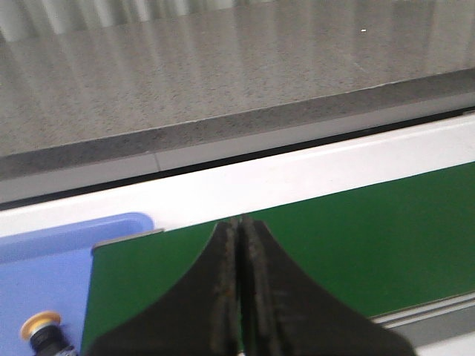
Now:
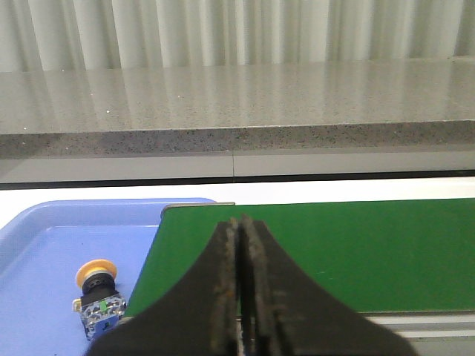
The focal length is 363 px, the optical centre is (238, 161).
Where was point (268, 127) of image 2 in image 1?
[184, 124]
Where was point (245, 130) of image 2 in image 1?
[161, 130]
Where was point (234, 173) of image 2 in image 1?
[159, 167]
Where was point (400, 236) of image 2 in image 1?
[312, 242]
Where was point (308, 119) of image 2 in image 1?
[222, 106]
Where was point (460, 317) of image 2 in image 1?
hidden
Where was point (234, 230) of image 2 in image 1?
on the gripper
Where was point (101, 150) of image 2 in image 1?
[8, 174]
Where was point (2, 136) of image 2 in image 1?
out of view
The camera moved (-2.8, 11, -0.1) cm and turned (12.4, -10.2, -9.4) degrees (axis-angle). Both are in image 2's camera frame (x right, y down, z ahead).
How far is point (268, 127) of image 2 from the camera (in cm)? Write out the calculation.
In image 1: (184, 124)
Lens distortion: small
Without the rotation = (184, 124) rotated by (-12.4, 10.2, 9.4) degrees = (249, 200)
Parallax in y = 200 − 127 = 73 px
Pixels from centre = 200 − 161 = 39 px
Depth = (focal length × move down − pixels from centre × move ahead) ÷ parallax = (363 × 11 − 39 × (-0.1)) ÷ 73 = (3993 − (-3.9)) ÷ 73 = 3996.9 ÷ 73 = 54.8 cm
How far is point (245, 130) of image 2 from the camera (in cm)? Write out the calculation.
In image 1: (161, 130)
Lens distortion: small
Without the rotation = (161, 130) rotated by (-12.4, 10.2, 9.4) degrees = (226, 202)
Parallax in y = 202 − 130 = 72 px
Pixels from centre = 202 − 161 = 41 px
Depth = (focal length × move down − pixels from centre × move ahead) ÷ parallax = (363 × 11 − 41 × (-0.1)) ÷ 72 = (3993 − (-4.1)) ÷ 72 = 3997.1 ÷ 72 = 55.5 cm
